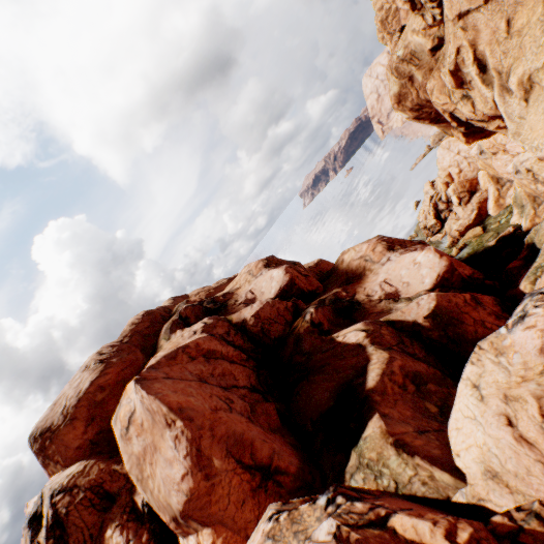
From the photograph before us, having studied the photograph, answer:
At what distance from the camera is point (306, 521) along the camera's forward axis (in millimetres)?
10827

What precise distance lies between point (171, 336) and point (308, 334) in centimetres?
1580

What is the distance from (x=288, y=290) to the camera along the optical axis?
121 feet

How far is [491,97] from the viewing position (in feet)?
73.4

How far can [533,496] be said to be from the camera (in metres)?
9.72

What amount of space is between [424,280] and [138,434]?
2585 cm

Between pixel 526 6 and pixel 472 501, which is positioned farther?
pixel 526 6

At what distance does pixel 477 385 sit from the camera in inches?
481

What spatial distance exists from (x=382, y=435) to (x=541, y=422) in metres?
6.08

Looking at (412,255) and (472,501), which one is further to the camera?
(412,255)

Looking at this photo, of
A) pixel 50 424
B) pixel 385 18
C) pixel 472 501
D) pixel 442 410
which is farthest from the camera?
pixel 385 18

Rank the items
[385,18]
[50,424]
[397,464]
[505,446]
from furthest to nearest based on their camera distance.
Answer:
[385,18]
[50,424]
[397,464]
[505,446]

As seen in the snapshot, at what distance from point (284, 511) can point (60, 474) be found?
83.2ft

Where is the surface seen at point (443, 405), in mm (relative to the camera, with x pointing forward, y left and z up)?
(18708, -9790, -7734)

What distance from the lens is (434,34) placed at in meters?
29.2

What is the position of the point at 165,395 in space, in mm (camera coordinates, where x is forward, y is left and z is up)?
(19359, 6386, -7476)

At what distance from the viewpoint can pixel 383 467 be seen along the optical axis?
1393 cm

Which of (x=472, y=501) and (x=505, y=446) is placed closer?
(x=505, y=446)

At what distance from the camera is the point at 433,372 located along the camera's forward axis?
22.1 m

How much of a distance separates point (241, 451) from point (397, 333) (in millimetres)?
14713

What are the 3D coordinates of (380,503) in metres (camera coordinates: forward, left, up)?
(10.52, -3.55, -7.64)

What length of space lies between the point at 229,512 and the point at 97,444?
17.9 m

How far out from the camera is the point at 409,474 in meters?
13.0
